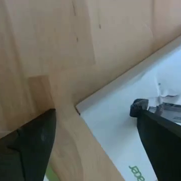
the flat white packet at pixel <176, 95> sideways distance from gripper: 5.0 cm to the right
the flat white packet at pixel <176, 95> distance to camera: 10.7 cm
